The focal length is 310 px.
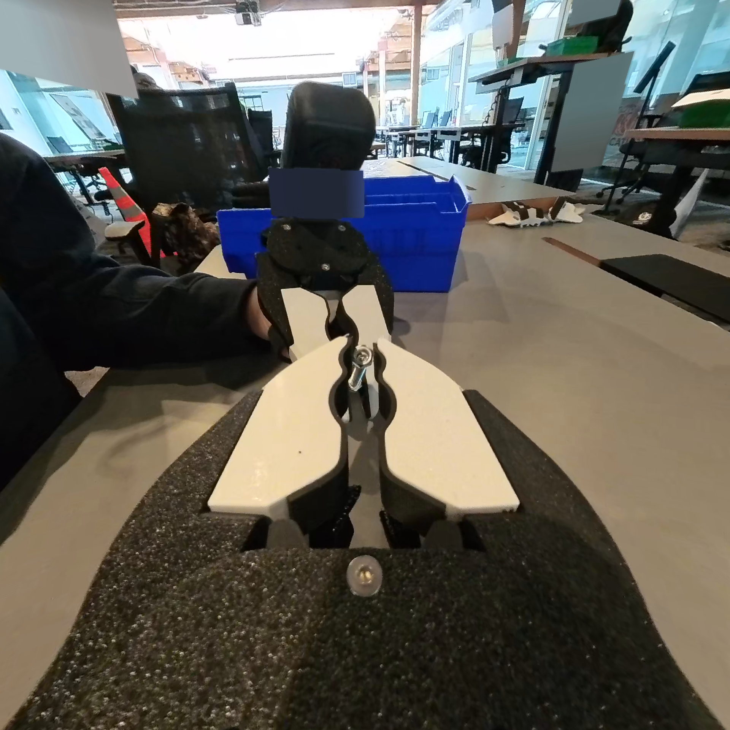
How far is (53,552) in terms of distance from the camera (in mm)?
163

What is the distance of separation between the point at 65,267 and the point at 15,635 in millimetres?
253

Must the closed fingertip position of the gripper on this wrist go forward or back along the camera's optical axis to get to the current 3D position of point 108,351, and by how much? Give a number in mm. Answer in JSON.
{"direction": "forward", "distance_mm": 136}

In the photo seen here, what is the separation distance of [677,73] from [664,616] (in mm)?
5585

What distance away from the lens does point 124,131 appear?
1153 millimetres

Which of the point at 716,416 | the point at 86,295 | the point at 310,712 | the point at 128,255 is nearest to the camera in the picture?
the point at 310,712

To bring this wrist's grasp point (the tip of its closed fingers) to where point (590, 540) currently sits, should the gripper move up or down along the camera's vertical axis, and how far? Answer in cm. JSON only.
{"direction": "down", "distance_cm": 4.3}

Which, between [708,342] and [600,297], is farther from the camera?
[600,297]

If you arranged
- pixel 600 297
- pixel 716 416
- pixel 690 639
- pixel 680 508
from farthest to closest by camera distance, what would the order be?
1. pixel 600 297
2. pixel 716 416
3. pixel 680 508
4. pixel 690 639

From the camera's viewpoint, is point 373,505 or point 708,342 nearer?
point 373,505

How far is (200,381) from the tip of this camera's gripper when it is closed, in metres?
0.195

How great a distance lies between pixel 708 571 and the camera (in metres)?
0.140

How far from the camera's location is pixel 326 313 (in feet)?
0.647

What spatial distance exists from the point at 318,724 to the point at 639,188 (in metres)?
4.887

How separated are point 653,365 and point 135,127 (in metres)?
1.687

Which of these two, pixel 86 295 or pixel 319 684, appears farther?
pixel 86 295

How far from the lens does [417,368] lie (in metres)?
0.104

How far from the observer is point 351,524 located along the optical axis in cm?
16.6

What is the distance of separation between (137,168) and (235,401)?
148.7 cm

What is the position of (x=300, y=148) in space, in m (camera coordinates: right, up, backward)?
(-0.034, 0.115, -0.163)

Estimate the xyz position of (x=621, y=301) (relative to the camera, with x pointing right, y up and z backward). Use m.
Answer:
(0.285, 0.071, -0.340)

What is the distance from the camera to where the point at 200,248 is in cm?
107.7

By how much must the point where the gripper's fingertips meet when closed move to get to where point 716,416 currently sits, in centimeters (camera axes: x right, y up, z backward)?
(24.0, -4.5, -6.6)

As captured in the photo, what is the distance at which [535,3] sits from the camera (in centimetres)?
459.3

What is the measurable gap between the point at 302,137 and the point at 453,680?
200 millimetres

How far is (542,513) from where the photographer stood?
61 millimetres

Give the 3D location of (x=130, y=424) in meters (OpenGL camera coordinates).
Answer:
(-0.179, -0.045, -0.234)
